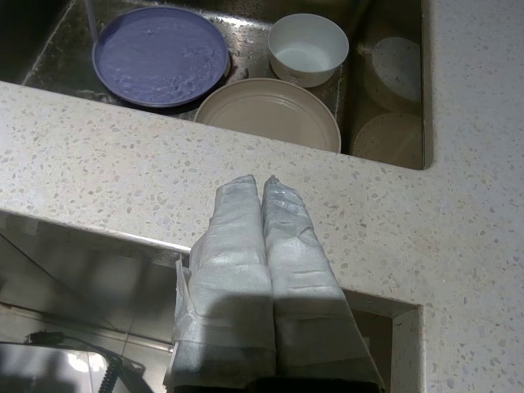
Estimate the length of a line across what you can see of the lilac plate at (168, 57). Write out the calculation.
Real span ≈ 20.2 cm
Opposite edges: (91, 57), (229, 57)
Apparent span = 229 - 91 = 138 px
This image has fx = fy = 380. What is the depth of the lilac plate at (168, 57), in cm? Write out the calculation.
Distance = focal length * real span / apparent span = 380 * 20.2 / 138 = 55.6 cm
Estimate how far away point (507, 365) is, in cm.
20.9
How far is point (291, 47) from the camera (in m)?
0.601
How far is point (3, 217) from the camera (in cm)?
24.8
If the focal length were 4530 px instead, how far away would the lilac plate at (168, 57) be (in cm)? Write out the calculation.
Distance = focal length * real span / apparent span = 4530 * 20.2 / 138 = 663.1 cm
